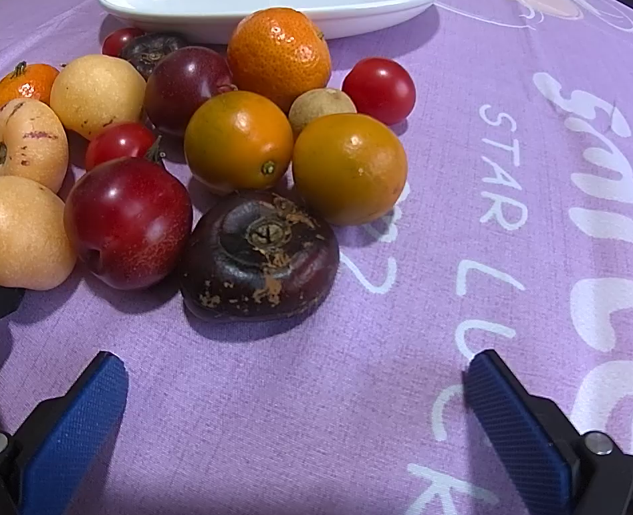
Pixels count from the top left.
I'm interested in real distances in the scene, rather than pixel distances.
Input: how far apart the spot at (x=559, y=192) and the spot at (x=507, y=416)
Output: 12.2 centimetres.
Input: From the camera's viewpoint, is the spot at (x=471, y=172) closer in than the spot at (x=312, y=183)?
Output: No.
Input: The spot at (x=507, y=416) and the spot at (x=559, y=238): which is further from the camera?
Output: The spot at (x=559, y=238).
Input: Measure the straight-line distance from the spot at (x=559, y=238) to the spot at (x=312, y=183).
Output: 10.6 centimetres.
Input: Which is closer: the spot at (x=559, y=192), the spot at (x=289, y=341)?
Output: The spot at (x=289, y=341).
